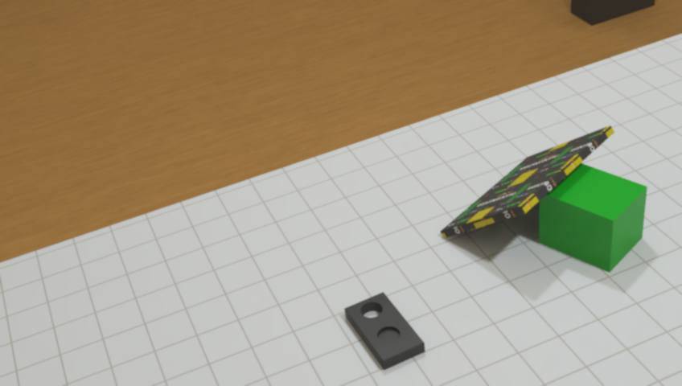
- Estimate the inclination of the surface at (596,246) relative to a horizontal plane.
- 90 degrees
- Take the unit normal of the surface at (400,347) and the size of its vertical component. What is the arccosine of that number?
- 1 degree
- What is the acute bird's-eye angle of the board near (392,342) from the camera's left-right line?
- 64 degrees
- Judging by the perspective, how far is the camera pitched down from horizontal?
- 36 degrees
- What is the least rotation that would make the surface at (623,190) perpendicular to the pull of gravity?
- 0 degrees
